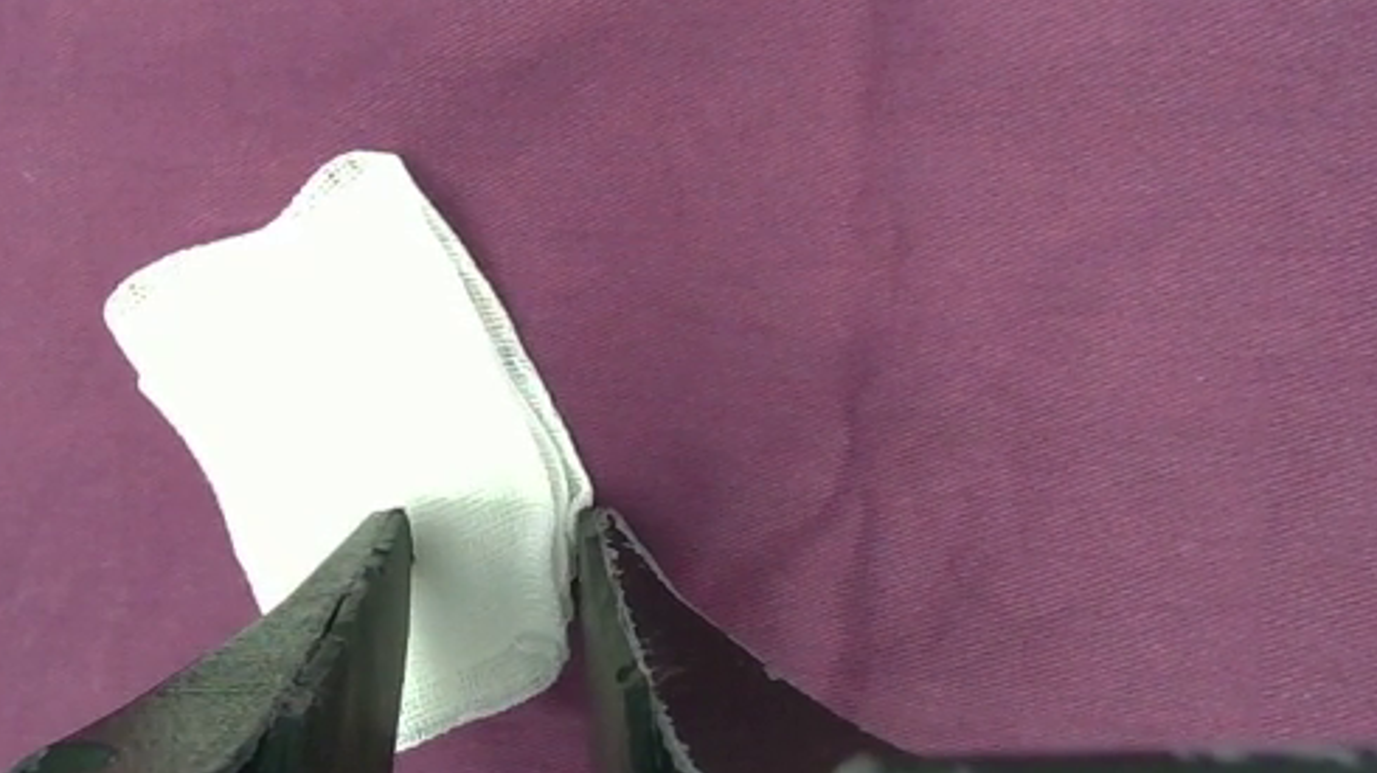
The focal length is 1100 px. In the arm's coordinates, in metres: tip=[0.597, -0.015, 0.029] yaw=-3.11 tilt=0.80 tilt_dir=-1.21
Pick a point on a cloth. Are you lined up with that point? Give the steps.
Cloth: pixel (330, 355)
Spot straight below the gripper: (500, 522)
Error right in the image ~ -0.025 m
Error up in the image ~ 0.023 m
Image right, in the arm's axes = (cos(yaw), sin(yaw)) = (cos(-3.11), sin(-3.11)) = (-1.000, -0.032)
Image up, in the arm's axes = (-sin(yaw), cos(yaw)) = (0.032, -1.000)
Move = error right * image right + error up * image up = -0.025 * (-1.000, -0.032) + 0.023 * (0.032, -1.000) = (0.026, -0.022) m
New position = tip + move = (0.597, -0.015) + (0.026, -0.022) = (0.623, -0.037) m
Distance to move = sqrt(0.026**2 + (-0.022)**2) = 0.034 m
Lined up (within 0.02 m)? 0.034 >= 0.02, so no
